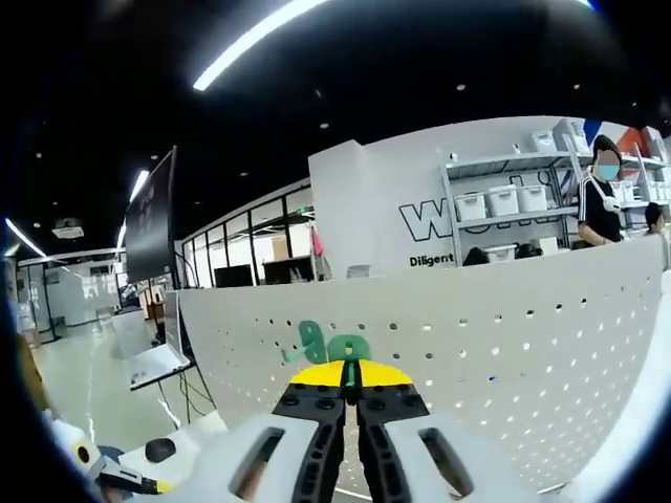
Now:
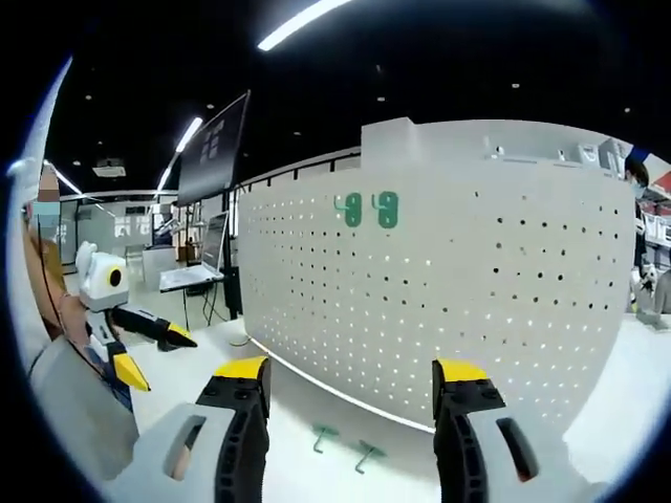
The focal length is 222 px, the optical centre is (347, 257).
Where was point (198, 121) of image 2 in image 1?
[144, 173]
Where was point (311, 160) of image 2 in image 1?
[263, 199]
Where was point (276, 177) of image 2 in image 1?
[231, 221]
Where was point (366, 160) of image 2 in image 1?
[317, 193]
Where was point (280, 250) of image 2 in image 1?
[237, 369]
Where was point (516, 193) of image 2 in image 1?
[554, 305]
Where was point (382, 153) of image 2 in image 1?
[332, 182]
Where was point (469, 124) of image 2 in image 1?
[417, 135]
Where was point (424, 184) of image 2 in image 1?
[418, 313]
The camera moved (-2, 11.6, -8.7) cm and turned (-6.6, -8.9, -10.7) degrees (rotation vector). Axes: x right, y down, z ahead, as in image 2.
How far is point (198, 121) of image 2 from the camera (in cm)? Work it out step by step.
Match in image 1: (144, 173)
Lens distortion: too large to triangulate
Depth ≈ 208.5 cm
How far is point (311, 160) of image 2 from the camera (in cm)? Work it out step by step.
Match in image 1: (263, 199)
Lens distortion: too large to triangulate
Depth ≈ 403.7 cm
